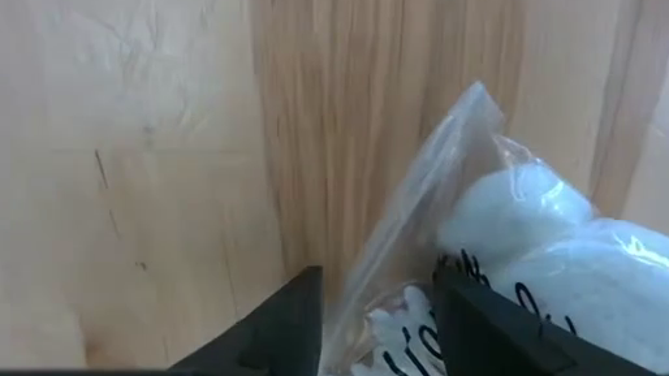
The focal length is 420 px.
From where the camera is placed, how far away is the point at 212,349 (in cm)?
6.3

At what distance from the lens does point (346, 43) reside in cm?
9.7

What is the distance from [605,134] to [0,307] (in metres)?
0.160

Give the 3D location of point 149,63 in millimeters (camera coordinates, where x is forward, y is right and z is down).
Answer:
(95, -41, -28)

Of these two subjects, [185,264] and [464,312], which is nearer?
[464,312]

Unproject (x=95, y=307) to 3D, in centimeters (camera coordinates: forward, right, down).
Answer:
(10.7, -6.1, 3.1)

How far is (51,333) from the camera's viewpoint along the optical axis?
108 millimetres

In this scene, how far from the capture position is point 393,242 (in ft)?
0.346

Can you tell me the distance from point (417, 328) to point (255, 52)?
7.6cm

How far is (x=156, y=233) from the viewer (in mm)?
104

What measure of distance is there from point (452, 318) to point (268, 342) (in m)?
0.043

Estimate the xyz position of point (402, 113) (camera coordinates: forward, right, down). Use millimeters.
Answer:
(102, 16, -18)

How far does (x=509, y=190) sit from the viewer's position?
95 millimetres

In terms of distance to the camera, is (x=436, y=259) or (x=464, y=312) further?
(x=436, y=259)

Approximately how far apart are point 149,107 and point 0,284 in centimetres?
5.8

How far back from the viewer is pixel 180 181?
10.2 centimetres

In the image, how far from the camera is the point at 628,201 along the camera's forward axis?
112 millimetres

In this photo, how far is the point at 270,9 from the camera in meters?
0.095

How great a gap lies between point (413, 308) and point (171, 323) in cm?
6.3

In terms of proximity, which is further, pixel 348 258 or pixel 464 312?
pixel 348 258
